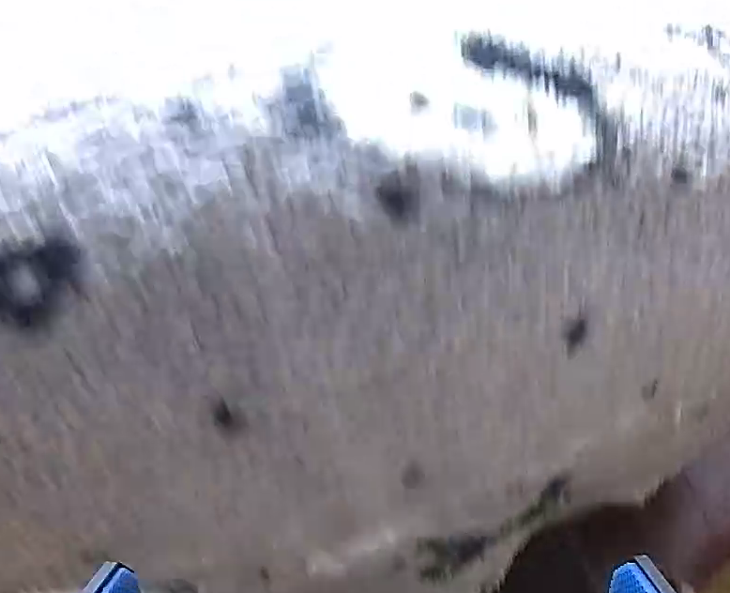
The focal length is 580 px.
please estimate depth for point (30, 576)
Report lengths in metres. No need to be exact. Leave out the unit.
0.13
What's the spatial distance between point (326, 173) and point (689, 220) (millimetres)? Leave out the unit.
119
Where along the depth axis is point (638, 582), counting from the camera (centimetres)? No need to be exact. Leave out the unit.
9
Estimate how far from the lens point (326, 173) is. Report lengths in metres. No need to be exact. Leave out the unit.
0.14
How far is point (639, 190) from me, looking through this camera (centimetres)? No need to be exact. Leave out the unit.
16
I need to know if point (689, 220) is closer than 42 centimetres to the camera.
Yes
